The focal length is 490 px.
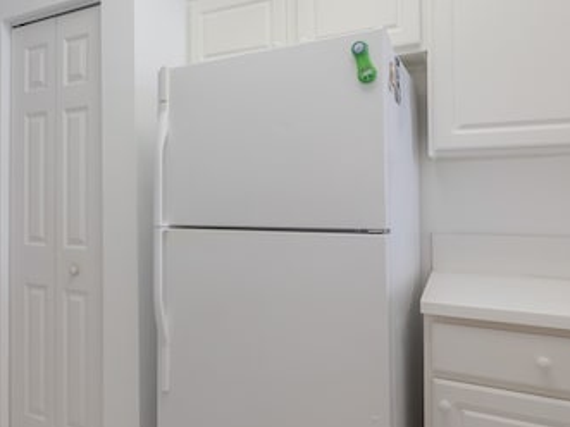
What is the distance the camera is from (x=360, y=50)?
4.59 ft

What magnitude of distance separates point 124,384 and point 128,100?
1.09 m

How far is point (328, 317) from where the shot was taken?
145 centimetres

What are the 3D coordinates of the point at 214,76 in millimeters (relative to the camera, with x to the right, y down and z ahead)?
(-232, -440, 1555)

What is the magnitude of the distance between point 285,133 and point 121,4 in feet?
2.98

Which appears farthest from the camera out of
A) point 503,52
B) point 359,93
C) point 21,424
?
point 21,424

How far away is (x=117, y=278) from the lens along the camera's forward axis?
6.07 ft

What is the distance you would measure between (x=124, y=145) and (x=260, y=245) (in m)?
0.73

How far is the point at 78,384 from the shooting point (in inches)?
77.6

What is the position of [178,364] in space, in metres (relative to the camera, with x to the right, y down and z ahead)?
(-0.36, 0.50, 1.62)

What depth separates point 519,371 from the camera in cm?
147

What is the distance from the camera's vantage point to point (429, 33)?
5.88ft

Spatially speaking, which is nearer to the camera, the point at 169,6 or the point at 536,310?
the point at 536,310

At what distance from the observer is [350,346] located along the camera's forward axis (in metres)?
1.43

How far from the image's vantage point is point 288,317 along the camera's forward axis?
4.88 ft

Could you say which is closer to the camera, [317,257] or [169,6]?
[317,257]

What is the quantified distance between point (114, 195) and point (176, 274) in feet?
1.57

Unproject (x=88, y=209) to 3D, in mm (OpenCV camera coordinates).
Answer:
(-822, -17, 1954)

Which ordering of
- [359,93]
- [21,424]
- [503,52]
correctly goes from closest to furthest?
1. [359,93]
2. [503,52]
3. [21,424]

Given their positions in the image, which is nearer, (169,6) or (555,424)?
(555,424)

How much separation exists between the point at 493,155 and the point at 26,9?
1.99m

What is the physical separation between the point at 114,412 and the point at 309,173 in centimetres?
122

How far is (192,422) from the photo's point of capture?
1.60m
